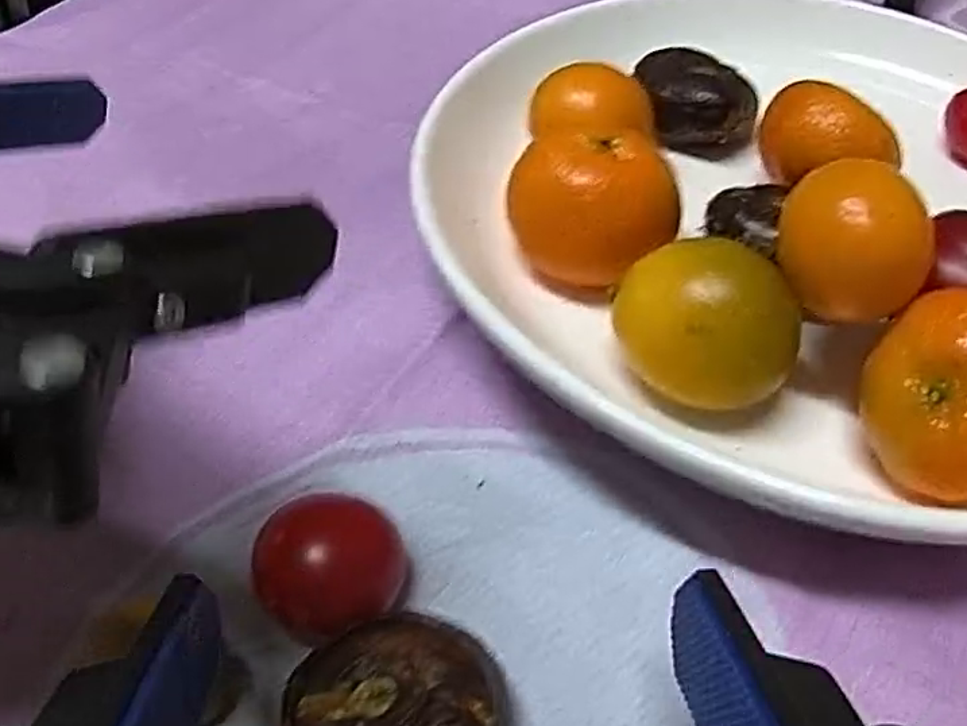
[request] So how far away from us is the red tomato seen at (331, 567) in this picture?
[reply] 15.1 cm
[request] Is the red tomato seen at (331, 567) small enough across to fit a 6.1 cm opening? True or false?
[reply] true
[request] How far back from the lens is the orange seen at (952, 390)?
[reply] 13.9 cm
